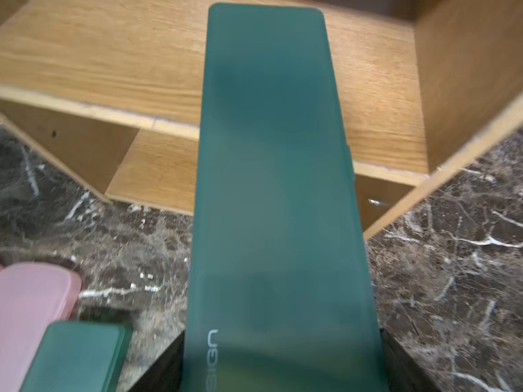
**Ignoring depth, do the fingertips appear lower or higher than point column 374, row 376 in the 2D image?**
higher

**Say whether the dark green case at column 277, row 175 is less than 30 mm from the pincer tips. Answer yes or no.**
no

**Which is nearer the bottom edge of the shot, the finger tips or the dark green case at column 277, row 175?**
the finger tips

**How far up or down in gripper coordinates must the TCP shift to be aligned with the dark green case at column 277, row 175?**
54 mm up

